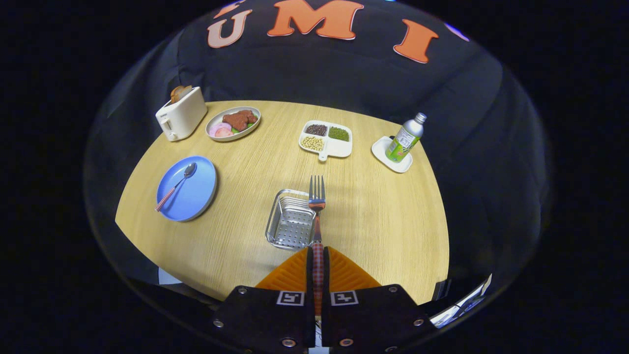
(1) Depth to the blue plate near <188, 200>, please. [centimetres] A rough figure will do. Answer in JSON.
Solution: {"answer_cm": 30}
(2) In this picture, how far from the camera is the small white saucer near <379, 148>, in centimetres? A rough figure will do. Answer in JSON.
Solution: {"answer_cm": 46}
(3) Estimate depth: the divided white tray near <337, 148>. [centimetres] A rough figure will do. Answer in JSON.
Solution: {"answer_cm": 43}
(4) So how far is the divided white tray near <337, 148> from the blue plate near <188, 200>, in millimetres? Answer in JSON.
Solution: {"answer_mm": 426}
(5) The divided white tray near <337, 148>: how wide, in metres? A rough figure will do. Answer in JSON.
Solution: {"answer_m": 0.15}
